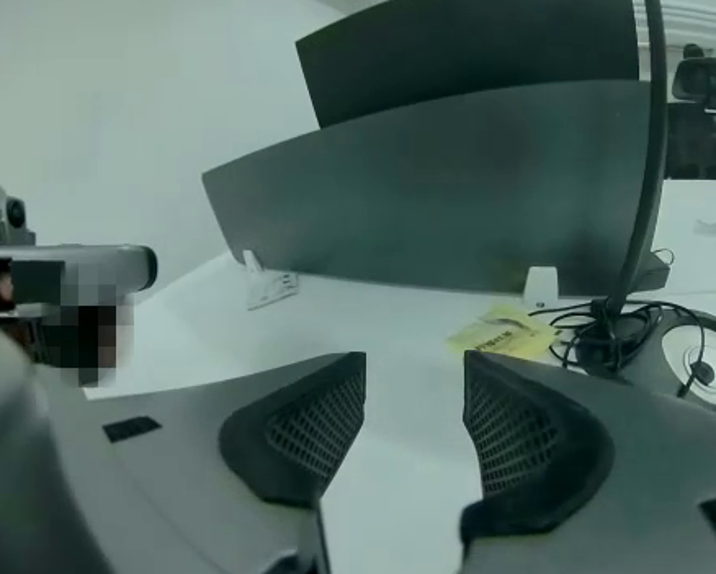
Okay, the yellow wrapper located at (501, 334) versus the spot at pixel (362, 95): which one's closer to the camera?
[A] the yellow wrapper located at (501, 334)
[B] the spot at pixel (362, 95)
A

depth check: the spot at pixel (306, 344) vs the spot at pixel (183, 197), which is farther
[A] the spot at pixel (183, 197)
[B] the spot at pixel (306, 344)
A

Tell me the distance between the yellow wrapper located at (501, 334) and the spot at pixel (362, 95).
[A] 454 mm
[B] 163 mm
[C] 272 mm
A

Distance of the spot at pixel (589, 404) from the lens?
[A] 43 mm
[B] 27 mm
A

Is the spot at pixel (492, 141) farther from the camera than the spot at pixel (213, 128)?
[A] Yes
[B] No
B

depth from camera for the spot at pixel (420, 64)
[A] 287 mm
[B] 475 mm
A

